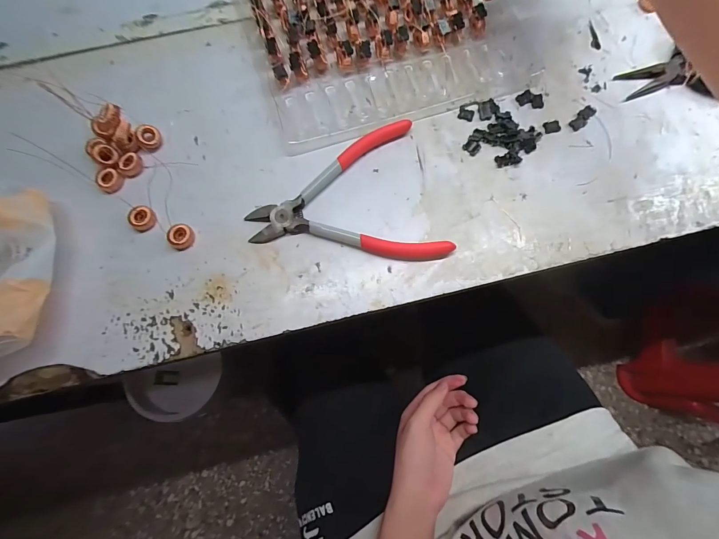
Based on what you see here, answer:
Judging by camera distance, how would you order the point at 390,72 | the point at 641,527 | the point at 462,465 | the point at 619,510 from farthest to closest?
1. the point at 462,465
2. the point at 390,72
3. the point at 619,510
4. the point at 641,527

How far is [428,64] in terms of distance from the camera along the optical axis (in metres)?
0.300

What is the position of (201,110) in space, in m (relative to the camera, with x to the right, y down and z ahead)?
(-0.136, -0.136, 0.293)

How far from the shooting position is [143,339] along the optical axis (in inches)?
9.40

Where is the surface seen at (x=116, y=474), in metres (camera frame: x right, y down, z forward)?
(-0.622, 0.526, 0.874)

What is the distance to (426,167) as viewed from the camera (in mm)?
278

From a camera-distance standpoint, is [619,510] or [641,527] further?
[619,510]

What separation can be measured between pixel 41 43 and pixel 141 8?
0.098 m

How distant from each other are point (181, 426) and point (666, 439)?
1294 mm

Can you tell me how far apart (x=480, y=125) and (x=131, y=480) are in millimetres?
1133

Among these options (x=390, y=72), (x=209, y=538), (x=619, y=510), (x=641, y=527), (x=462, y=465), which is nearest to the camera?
(x=641, y=527)

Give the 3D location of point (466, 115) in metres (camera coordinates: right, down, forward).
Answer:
(0.089, -0.129, 0.286)

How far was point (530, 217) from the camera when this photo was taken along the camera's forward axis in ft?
0.873

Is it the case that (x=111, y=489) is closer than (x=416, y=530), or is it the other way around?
(x=416, y=530)

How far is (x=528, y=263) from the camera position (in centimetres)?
25.7

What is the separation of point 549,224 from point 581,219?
26mm

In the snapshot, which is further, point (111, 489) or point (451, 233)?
point (111, 489)

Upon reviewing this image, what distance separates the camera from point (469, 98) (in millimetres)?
294

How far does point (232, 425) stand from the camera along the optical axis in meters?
0.962

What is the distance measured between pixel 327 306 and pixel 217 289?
82 mm

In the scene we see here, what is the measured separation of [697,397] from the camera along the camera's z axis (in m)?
0.828

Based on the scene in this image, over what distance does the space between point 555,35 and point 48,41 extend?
47.2 centimetres

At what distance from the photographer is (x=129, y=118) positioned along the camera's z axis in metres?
0.275
